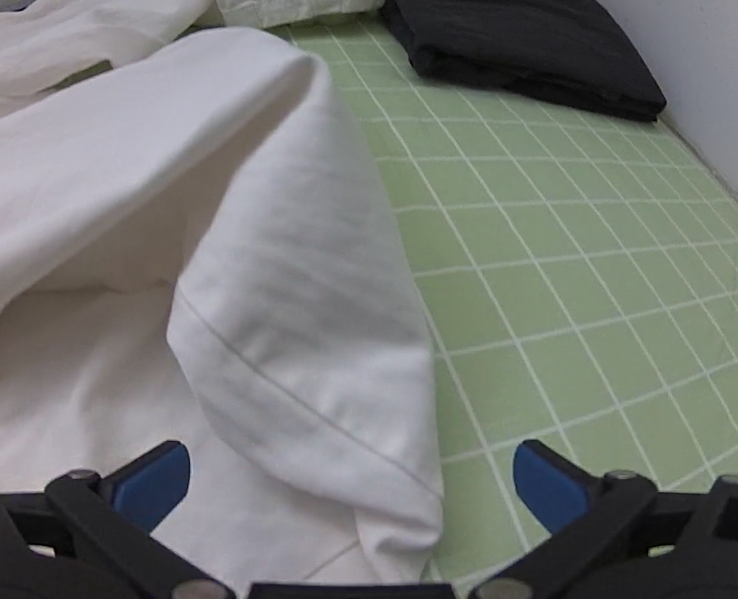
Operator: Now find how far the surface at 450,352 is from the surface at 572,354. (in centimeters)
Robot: 6.4cm or so.
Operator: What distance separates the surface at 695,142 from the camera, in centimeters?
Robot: The surface at 695,142 sits about 44.3cm away.
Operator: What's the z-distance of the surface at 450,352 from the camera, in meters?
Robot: Somewhere near 0.230m.
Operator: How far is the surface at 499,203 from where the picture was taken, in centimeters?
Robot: Looks like 30.7cm.
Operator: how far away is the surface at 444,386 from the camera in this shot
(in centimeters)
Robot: The depth is 21.8cm.
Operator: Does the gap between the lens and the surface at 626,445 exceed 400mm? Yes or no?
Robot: no
